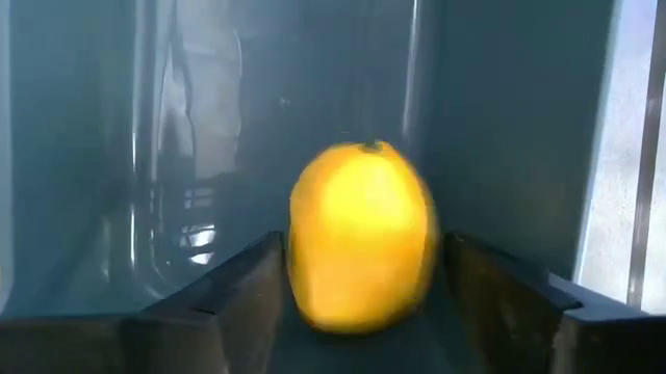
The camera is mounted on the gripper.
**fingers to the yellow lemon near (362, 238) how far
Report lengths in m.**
0.012 m.

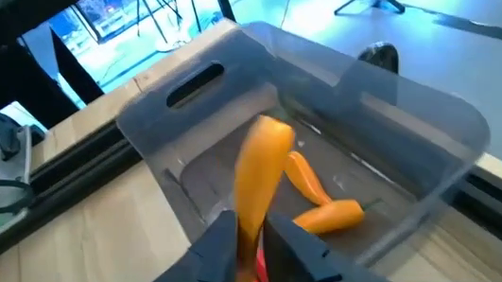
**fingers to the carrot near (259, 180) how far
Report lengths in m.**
0.022 m.

